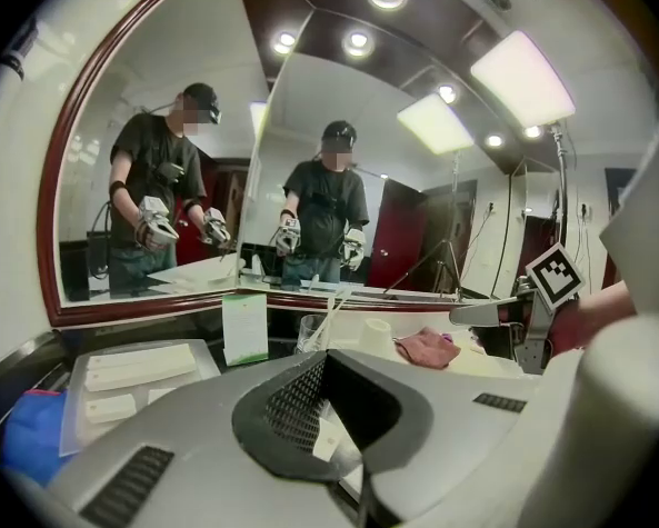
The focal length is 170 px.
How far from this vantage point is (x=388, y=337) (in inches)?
15.12

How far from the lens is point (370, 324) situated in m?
0.397

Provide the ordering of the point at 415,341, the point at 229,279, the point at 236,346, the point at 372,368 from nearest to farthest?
the point at 372,368
the point at 236,346
the point at 229,279
the point at 415,341

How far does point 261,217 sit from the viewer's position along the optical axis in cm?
164.1

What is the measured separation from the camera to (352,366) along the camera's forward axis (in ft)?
0.270

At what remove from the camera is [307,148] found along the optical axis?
163.4cm

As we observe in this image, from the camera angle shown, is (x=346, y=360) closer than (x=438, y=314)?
Yes

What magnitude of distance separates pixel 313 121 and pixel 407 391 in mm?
1966

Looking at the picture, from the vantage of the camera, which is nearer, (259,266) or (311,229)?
(311,229)

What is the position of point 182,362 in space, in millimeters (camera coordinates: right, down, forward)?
(-243, 166, 198)

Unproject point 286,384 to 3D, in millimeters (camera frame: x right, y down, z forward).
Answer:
(-19, 54, 64)

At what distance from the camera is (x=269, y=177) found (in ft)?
5.180

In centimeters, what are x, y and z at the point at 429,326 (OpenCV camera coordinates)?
(37.7, 23.3, 55.9)

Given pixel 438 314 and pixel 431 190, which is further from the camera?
pixel 431 190

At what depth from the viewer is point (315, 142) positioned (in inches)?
64.61

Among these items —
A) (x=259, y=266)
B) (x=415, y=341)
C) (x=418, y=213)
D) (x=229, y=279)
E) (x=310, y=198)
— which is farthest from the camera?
(x=418, y=213)

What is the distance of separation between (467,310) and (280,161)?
193.9 cm

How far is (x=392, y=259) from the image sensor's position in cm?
198.1

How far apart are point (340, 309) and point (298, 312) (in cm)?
11.3

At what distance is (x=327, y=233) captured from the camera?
1.018m

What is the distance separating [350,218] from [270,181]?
1.086 m

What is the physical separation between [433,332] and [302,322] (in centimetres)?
43.1

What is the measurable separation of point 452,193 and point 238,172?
2380mm
